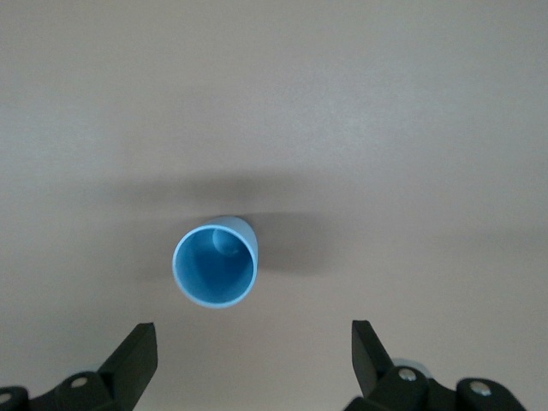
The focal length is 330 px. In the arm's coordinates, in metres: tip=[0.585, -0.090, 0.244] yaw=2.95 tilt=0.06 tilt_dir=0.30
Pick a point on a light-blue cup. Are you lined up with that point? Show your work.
Light-blue cup: pixel (216, 259)
Where the gripper would land: (275, 228)
Gap right in the picture: about -0.071 m
Gap up in the picture: about -0.035 m
Picture right, in the arm's axes = (cos(yaw), sin(yaw)) = (cos(2.95), sin(2.95)) = (-0.982, 0.190)
Picture up, in the arm's axes = (-sin(yaw), cos(yaw)) = (-0.190, -0.982)
Move = gap right * picture right + gap up * picture up = -0.071 * (-0.982, 0.190) + (-0.035) * (-0.190, -0.982) = (0.076, 0.021) m
Goal = tip + move = (0.585, -0.090) + (0.076, 0.021) = (0.661, -0.069) m
Distance to move = sqrt(0.076^2 + 0.021^2) = 0.079 m
Lined up (within 0.02 m)? 0.079 >= 0.02, so no
